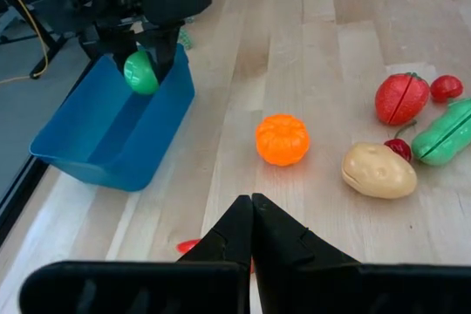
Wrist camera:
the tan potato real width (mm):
40
